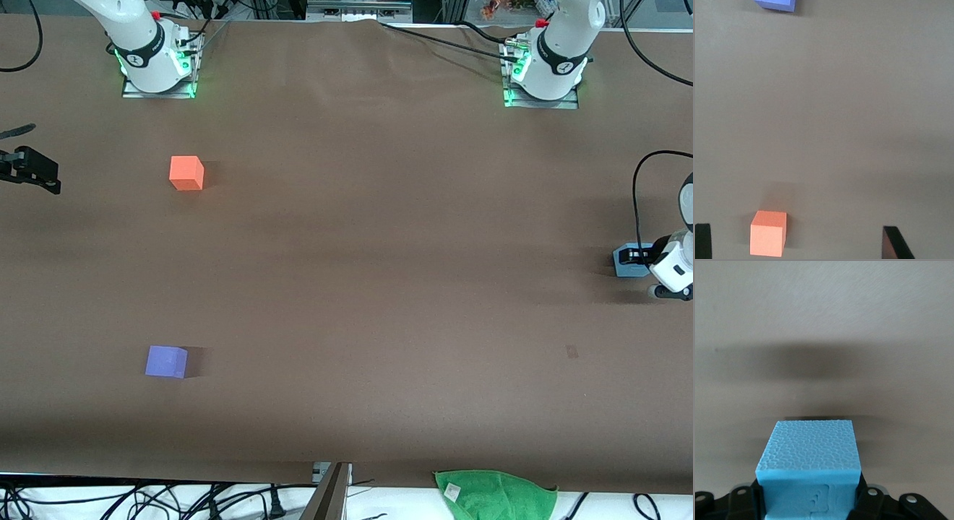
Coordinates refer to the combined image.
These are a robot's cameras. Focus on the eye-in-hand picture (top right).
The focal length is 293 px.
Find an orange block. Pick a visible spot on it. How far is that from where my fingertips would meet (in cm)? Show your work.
Where the fingertips would meet: pixel (799, 231), depth ≈ 16.4 cm
Orange block: pixel (769, 232), depth ≈ 54.4 cm
Ahead = object depth - fingertip depth = 54.4 - 16.4 = 38.0 cm
Right of the fingertips ≈ -8.1 cm
Down from the fingertips ≈ 14.2 cm
Distance = sqrt(ahead^2 + right^2 + down^2) = sqrt(38.0^2 + (-8.1)^2 + 14.2^2) = 41.4 cm
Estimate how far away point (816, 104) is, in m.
0.550
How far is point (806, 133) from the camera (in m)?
0.562
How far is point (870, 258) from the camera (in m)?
0.615
